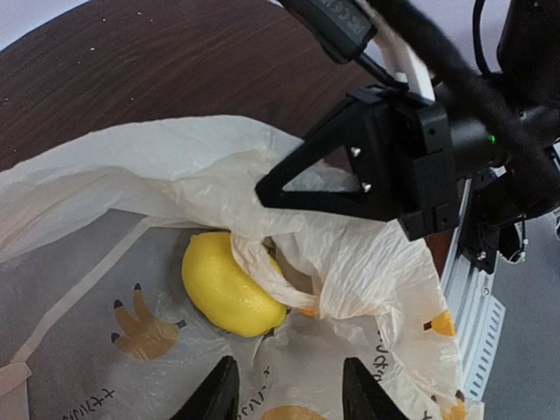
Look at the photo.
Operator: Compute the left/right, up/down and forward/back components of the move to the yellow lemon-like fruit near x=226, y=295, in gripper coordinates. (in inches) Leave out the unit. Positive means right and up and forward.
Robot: (-1.7, -1.5, 3.4)
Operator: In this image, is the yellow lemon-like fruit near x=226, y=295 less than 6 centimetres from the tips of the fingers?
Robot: No.
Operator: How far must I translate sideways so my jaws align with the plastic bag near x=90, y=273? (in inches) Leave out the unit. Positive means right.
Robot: -6.5
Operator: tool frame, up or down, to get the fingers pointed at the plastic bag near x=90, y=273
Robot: down
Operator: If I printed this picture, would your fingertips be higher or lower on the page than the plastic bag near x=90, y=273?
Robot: Lower.
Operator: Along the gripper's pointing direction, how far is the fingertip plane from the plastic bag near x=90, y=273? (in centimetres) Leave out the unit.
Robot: 10.1
